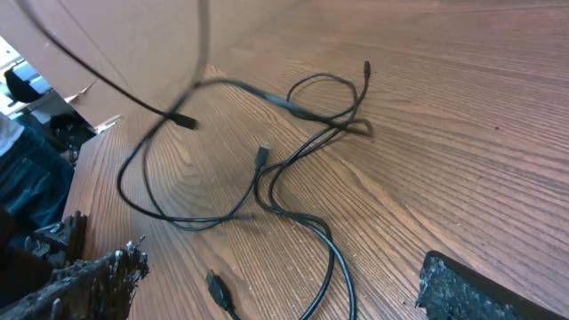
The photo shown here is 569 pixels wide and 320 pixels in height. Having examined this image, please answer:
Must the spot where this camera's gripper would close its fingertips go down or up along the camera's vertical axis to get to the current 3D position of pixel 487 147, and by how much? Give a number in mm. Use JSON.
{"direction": "up", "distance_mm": 46}

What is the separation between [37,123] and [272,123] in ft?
11.424

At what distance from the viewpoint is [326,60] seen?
1.797 ft

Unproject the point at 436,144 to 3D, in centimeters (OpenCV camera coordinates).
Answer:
(16.2, -1.5, 30.0)

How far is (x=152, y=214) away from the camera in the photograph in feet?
1.373

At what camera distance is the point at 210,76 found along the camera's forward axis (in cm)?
75.9

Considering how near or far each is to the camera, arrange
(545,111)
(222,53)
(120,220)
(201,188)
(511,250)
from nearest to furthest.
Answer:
(511,250), (545,111), (201,188), (120,220), (222,53)

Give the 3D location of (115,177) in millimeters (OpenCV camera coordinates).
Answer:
(-328, 37, 563)

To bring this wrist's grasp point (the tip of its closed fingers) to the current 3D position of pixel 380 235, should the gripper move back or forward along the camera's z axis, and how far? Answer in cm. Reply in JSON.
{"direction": "forward", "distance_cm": 16.1}

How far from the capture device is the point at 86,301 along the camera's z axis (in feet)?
0.225

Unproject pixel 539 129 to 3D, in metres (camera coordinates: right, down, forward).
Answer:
(0.238, -0.027, 0.265)

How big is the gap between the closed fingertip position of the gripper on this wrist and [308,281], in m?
0.175

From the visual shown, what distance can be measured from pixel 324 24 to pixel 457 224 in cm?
59.5

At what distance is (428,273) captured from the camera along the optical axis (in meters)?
0.091

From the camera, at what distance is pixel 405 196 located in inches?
10.69

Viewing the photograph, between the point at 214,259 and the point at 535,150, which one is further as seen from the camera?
the point at 214,259

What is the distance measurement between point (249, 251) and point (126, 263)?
0.227m

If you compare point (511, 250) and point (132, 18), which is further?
point (132, 18)

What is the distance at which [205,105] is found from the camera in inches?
24.82

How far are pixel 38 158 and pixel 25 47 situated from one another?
32.4cm

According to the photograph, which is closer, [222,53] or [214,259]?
[214,259]

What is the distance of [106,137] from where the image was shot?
76.0 centimetres

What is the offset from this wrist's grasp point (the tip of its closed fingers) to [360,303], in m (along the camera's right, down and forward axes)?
(0.061, 0.077, 0.127)

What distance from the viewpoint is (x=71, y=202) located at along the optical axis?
0.565 m

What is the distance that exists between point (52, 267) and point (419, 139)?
1.517 ft

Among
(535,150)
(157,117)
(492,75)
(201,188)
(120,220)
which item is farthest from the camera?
(157,117)

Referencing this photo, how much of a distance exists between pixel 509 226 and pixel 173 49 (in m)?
0.846
